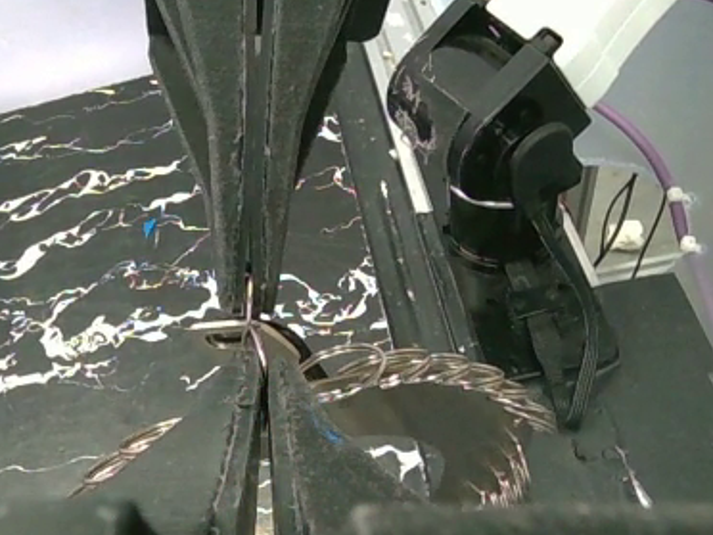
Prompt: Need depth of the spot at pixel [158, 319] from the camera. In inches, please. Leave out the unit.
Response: 18.2

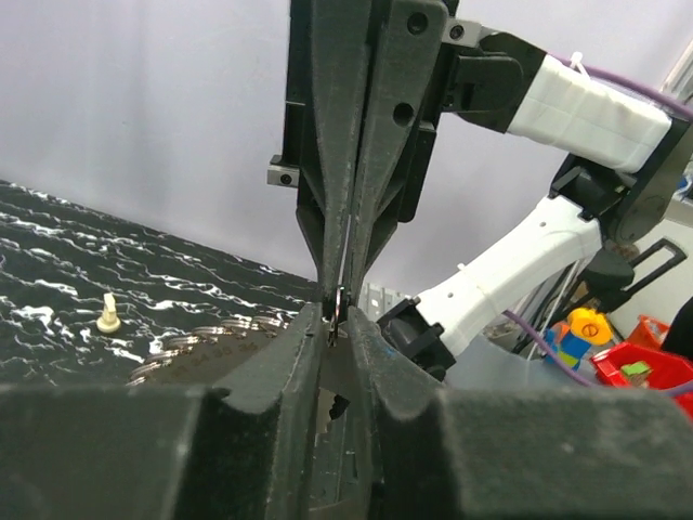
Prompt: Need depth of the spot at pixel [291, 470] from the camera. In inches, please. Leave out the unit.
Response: 2.7

